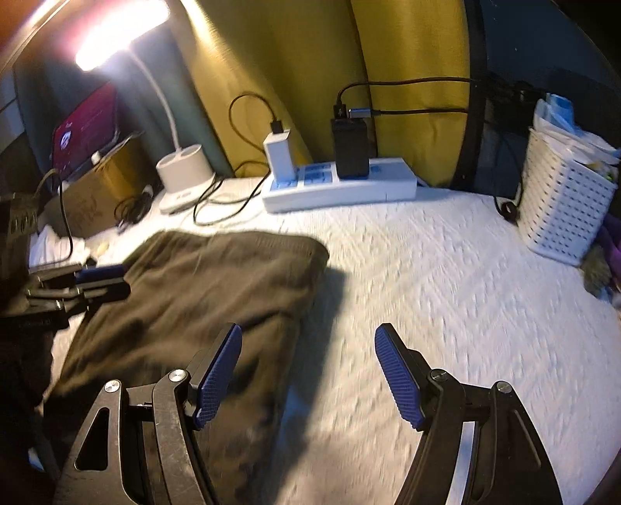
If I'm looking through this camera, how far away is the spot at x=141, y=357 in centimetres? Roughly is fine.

Measured from the camera, the spot at x=141, y=357 is 15 cm away.

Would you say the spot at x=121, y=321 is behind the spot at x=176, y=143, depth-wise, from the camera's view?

No.

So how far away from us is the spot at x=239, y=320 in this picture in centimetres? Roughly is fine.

Looking through the camera, the spot at x=239, y=320 is about 15 cm away.

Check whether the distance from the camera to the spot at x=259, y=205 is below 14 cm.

No.

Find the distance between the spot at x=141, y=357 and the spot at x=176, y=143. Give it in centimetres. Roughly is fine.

The Euclidean distance from the spot at x=141, y=357 to the spot at x=176, y=143 measures 35 cm.

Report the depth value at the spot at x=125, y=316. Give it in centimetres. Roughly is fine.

The spot at x=125, y=316 lies at roughly 17 cm from the camera.

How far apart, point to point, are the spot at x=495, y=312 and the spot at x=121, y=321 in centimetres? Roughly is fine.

From the spot at x=495, y=312 to the spot at x=121, y=321 it is 32 cm.

